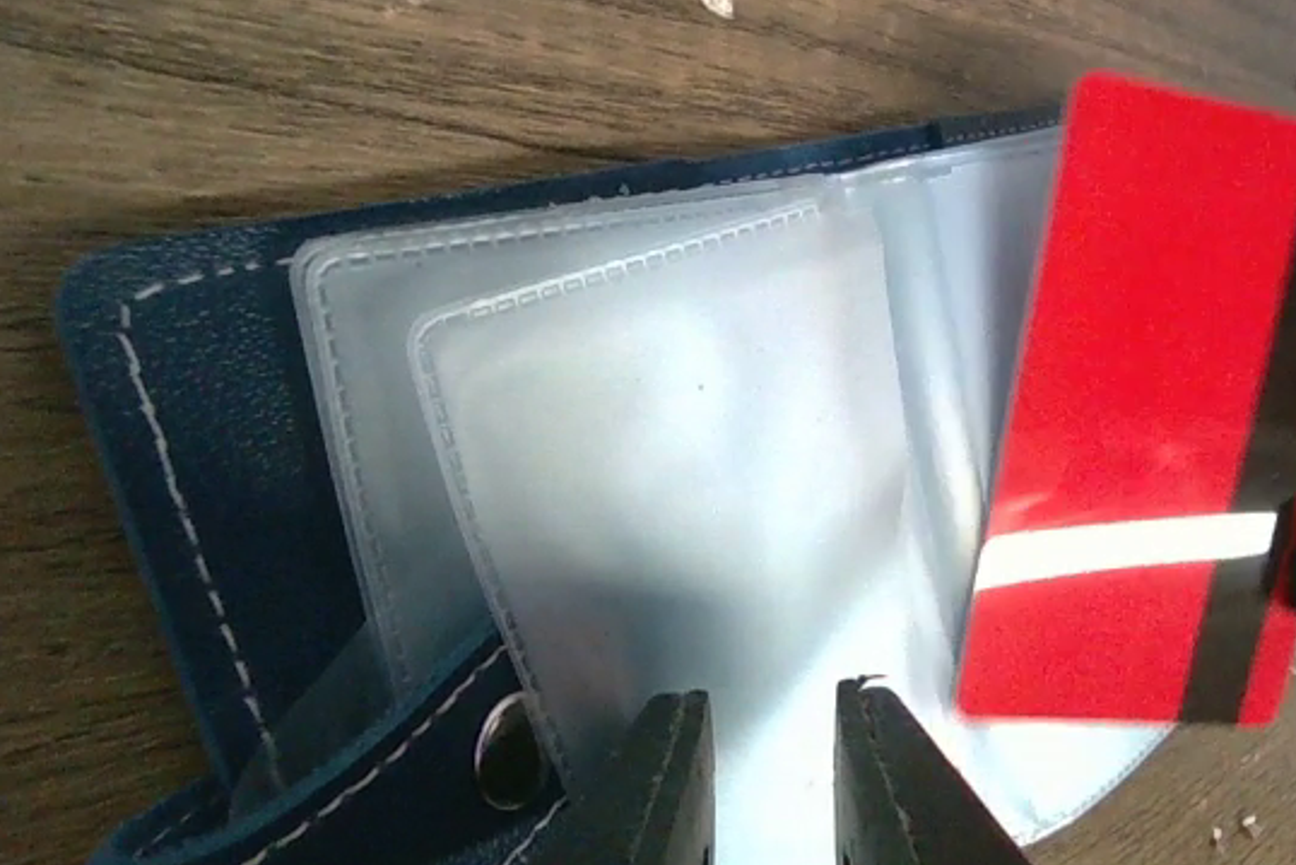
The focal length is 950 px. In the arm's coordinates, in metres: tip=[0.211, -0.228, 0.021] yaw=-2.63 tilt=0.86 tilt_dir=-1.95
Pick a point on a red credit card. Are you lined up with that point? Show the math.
Red credit card: pixel (1222, 251)
Going straight down, the gripper lands at: (700, 723)
Offset right in the image ≈ 0.062 m
Offset up in the image ≈ 0.056 m
Image right, in the arm's axes = (cos(yaw), sin(yaw)) = (cos(-2.63), sin(-2.63)) = (-0.872, -0.490)
Image up, in the arm's axes = (-sin(yaw), cos(yaw)) = (0.490, -0.872)
Move = offset right × image right + offset up × image up = 0.062 × (-0.872, -0.490) + 0.056 × (0.490, -0.872) = (-0.027, -0.079) m
Goal = tip + move = (0.211, -0.228) + (-0.027, -0.079) = (0.184, -0.307) m
Length of the move = √((-0.027)² + (-0.079)²) = 0.083 m
Lined up (within 0.02 m)? 0.083 ≥ 0.02, so no
